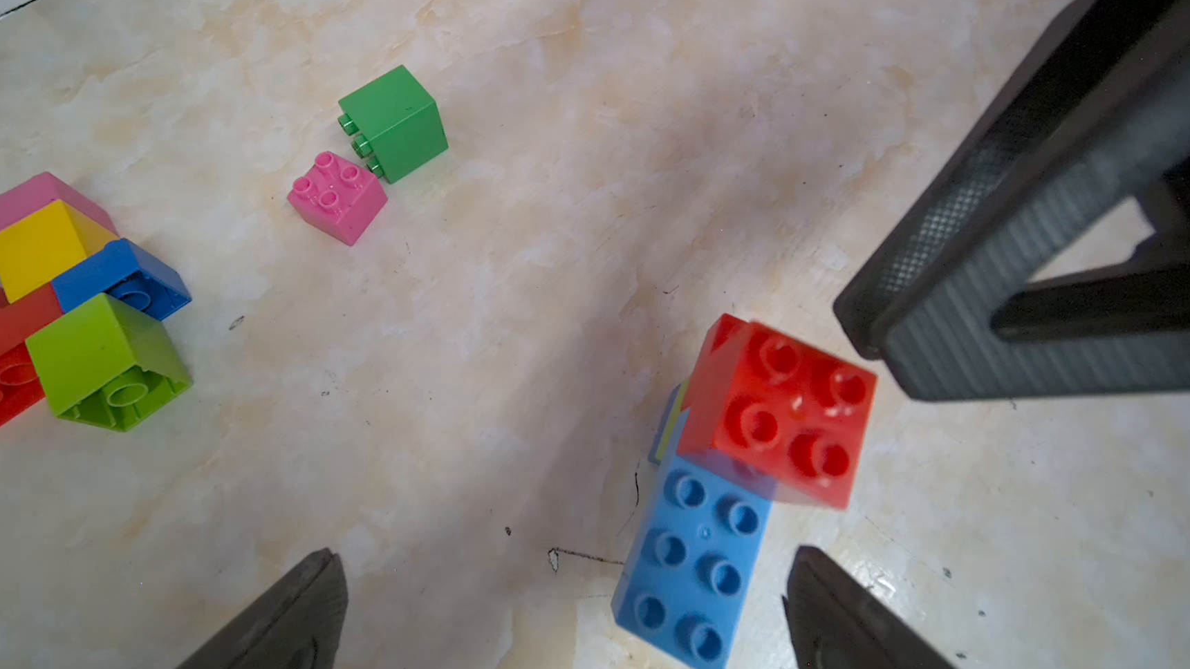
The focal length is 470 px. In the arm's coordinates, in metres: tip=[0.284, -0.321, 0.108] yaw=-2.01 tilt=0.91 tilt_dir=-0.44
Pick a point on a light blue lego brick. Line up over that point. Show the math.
Light blue lego brick: pixel (678, 600)
Where the gripper would land: (558, 566)
Offset right in the picture: about 0.033 m
Offset up in the picture: about -0.007 m
Picture right, in the arm's axes = (cos(yaw), sin(yaw)) = (cos(-2.01), sin(-2.01)) = (-0.425, -0.905)
Picture up, in the arm's axes = (-sin(yaw), cos(yaw)) = (0.905, -0.425)
Move = offset right * picture right + offset up * picture up = 0.033 * (-0.425, -0.905) + (-0.007) * (0.905, -0.425) = (-0.020, -0.027) m
New position = tip + move = (0.284, -0.321) + (-0.020, -0.027) = (0.264, -0.348) m
Distance to move = sqrt((-0.020)^2 + (-0.027)^2) = 0.034 m
Lined up before moving (within 0.02 m)? 0.034 >= 0.02, so no
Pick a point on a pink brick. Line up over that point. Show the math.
Pink brick: pixel (337, 197)
Where the gripper would land: (558, 566)
Offset right in the picture: about -0.104 m
Offset up in the picture: about 0.148 m
Picture right, in the arm's axes = (cos(yaw), sin(yaw)) = (cos(-2.01), sin(-2.01)) = (-0.425, -0.905)
Picture up, in the arm's axes = (-sin(yaw), cos(yaw)) = (0.905, -0.425)
Move = offset right * picture right + offset up * picture up = -0.104 * (-0.425, -0.905) + 0.148 * (0.905, -0.425) = (0.178, 0.031) m
New position = tip + move = (0.284, -0.321) + (0.178, 0.031) = (0.462, -0.290) m
Distance to move = sqrt(0.178^2 + 0.031^2) = 0.181 m
Lined up before moving (within 0.02 m)? 0.181 >= 0.02, so no
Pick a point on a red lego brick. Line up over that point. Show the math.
Red lego brick: pixel (780, 401)
Where the gripper would land: (558, 566)
Offset right in the picture: about 0.055 m
Offset up in the picture: about 0.036 m
Picture right, in the arm's axes = (cos(yaw), sin(yaw)) = (cos(-2.01), sin(-2.01)) = (-0.425, -0.905)
Picture up, in the arm's axes = (-sin(yaw), cos(yaw)) = (0.905, -0.425)
Move = offset right * picture right + offset up * picture up = 0.055 * (-0.425, -0.905) + 0.036 * (0.905, -0.425) = (0.009, -0.065) m
New position = tip + move = (0.284, -0.321) + (0.009, -0.065) = (0.293, -0.386) m
Distance to move = sqrt(0.009^2 + (-0.065)^2) = 0.066 m
Lined up before moving (within 0.02 m)? 0.066 >= 0.02, so no
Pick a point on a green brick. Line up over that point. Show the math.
Green brick: pixel (111, 372)
Where the gripper would land: (558, 566)
Offset right in the picture: about -0.173 m
Offset up in the picture: about 0.065 m
Picture right, in the arm's axes = (cos(yaw), sin(yaw)) = (cos(-2.01), sin(-2.01)) = (-0.425, -0.905)
Picture up, in the arm's axes = (-sin(yaw), cos(yaw)) = (0.905, -0.425)
Move = offset right * picture right + offset up * picture up = -0.173 * (-0.425, -0.905) + 0.065 * (0.905, -0.425) = (0.132, 0.129) m
New position = tip + move = (0.284, -0.321) + (0.132, 0.129) = (0.416, -0.192) m
Distance to move = sqrt(0.132^2 + 0.129^2) = 0.185 m
Lined up before moving (within 0.02 m)? 0.185 >= 0.02, so no
